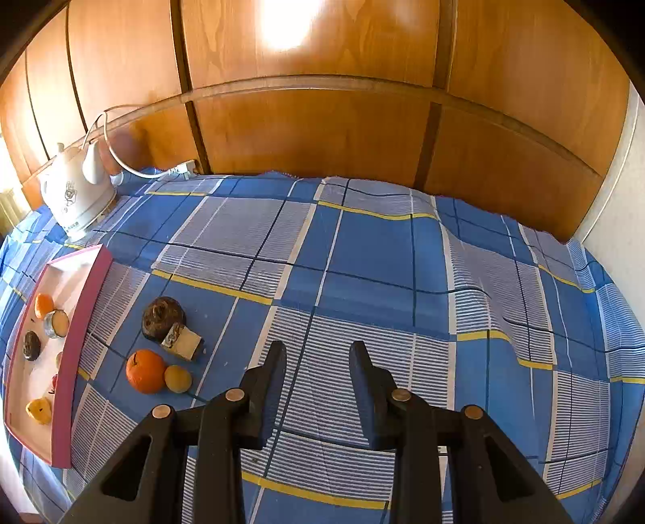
3D dist the spot at pixel (385, 122) to the spot at pixel (125, 211): 46.7 cm
the spot at pixel (265, 410) camera distance: 7.2 cm
point-to-point distance the spot at pixel (265, 410)–the spot at pixel (311, 184): 32.7 cm
